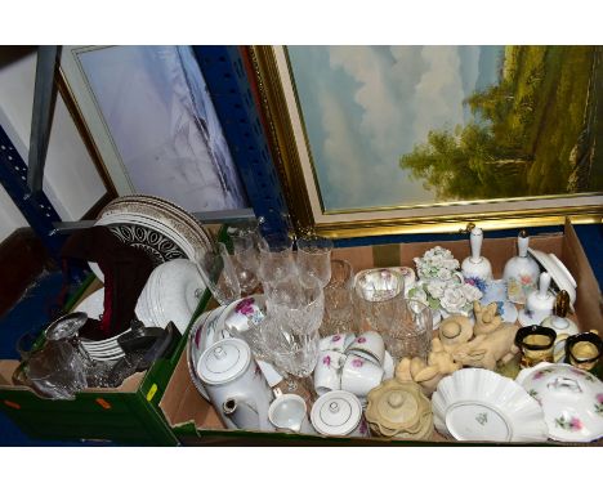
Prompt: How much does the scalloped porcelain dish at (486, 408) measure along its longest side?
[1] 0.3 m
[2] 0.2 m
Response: [2] 0.2 m

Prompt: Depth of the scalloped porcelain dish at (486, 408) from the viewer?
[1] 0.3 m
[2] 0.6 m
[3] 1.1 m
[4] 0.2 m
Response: [3] 1.1 m

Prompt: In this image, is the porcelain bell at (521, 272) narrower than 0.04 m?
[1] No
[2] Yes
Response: [1] No

